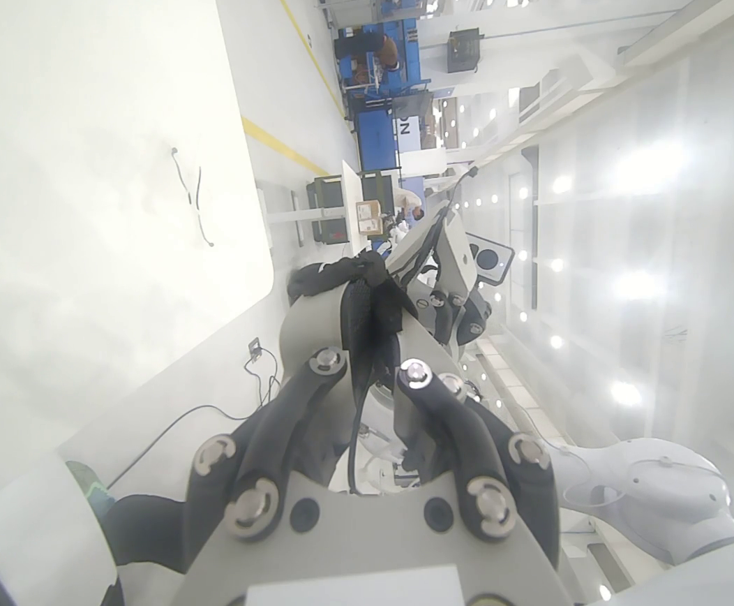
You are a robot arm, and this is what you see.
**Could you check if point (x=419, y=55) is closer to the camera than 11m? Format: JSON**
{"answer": true}

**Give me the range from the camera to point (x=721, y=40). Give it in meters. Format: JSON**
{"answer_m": 2.947}

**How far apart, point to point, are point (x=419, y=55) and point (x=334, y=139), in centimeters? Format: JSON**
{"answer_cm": 210.6}

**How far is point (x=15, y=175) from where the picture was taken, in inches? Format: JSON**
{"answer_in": 8.4}

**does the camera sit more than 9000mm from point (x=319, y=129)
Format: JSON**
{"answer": false}

